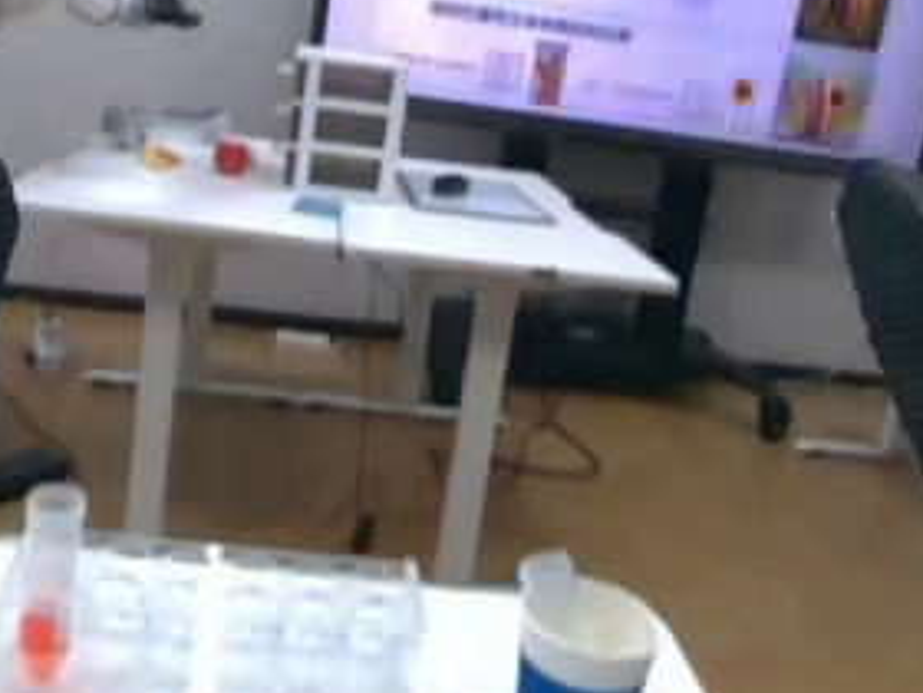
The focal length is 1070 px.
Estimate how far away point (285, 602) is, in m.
0.67
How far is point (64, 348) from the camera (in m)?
3.05
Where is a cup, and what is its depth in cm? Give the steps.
Pixel: (588, 638)
Edges: (518, 673), (643, 683)
Span in the image = √((643 − 518)² + (683 − 673)²) = 125 px
True span ≈ 6.6 cm
Depth = focal length × true span / span in the image = 1070 × 6.6 / 125 = 56.5 cm
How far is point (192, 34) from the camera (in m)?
3.46
